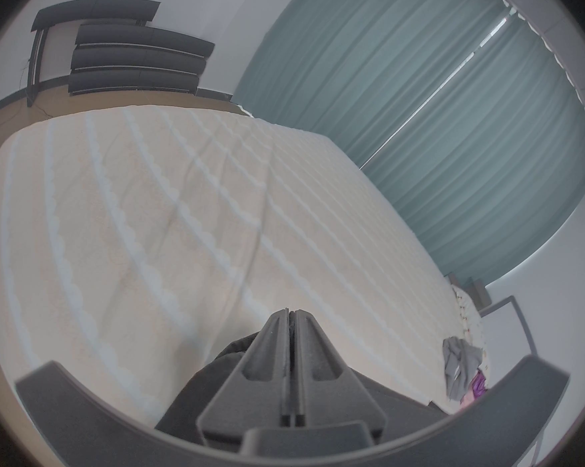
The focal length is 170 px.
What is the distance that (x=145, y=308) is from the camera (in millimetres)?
123

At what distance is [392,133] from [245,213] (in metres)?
1.391

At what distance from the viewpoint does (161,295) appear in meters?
0.139

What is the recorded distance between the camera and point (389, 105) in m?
1.008

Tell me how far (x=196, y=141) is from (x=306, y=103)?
1.425 meters

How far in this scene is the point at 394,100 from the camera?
97.0 cm

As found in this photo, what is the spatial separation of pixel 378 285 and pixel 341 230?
15.8cm

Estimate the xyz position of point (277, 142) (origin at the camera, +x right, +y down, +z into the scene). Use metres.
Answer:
(-0.047, -0.290, 0.509)

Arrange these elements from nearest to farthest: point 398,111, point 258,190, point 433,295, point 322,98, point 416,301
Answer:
point 258,190
point 416,301
point 433,295
point 398,111
point 322,98

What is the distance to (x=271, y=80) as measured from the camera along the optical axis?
132.9 centimetres

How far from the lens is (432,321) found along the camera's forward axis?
0.470 m

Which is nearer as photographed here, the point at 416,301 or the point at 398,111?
the point at 416,301

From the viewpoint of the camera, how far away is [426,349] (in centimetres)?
35.4

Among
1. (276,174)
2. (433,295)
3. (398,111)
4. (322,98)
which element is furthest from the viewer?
(322,98)

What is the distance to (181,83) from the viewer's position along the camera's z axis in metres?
1.087

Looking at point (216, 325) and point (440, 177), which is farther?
point (440, 177)

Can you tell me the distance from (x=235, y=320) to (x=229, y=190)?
0.643ft

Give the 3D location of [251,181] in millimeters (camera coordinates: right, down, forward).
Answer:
(-77, -96, 312)

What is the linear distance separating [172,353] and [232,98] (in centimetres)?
230.1

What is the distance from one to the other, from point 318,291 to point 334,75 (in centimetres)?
164.1

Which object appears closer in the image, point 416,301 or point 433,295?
point 416,301

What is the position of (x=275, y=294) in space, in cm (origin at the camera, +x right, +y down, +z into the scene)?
(-2.1, 7.9, 21.7)

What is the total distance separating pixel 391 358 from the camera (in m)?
0.264
